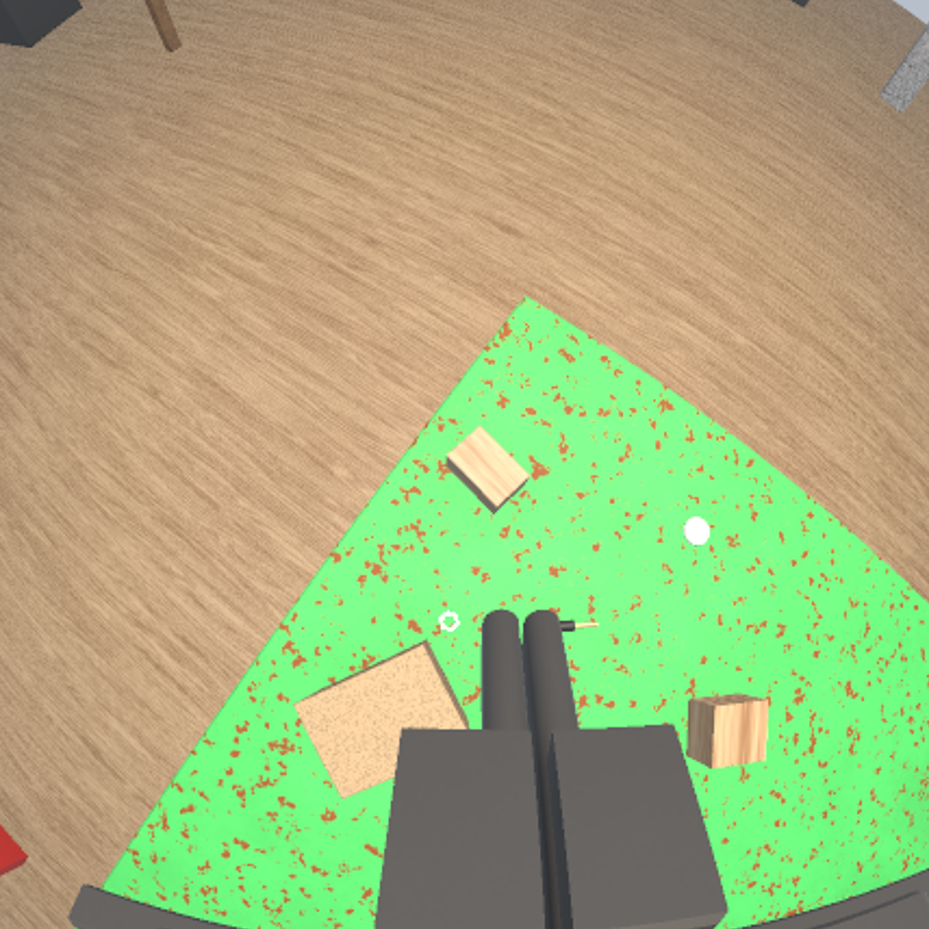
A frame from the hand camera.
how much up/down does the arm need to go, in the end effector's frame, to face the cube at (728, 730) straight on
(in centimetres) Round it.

Down by 22 cm

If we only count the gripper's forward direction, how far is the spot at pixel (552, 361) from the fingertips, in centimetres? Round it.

About 36 cm

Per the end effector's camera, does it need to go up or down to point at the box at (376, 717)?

Down

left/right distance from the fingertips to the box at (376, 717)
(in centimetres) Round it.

Left by 6 cm

